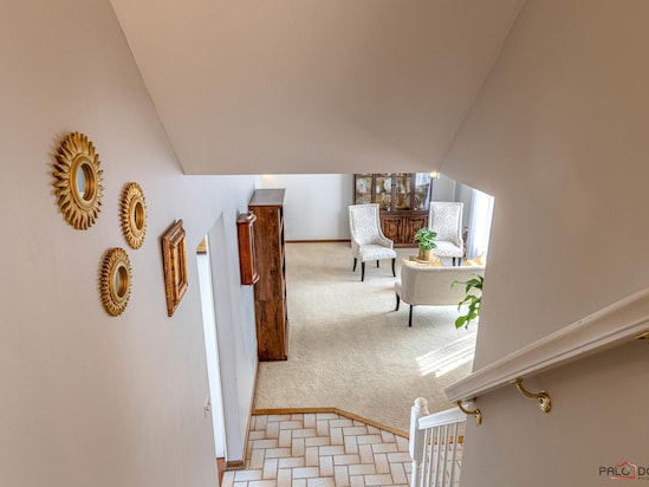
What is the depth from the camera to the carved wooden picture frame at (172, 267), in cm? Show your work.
Edges: (171, 223), (176, 310)
Actual size across the view ≈ 34.2 cm
Apparent size = √((176 - 171)² + (310 - 223)²) = 87 px
Focal length ≈ 470 px
Distance from the camera = focal length · actual size / apparent size = 470 · 34.2 / 87 = 184.8 cm
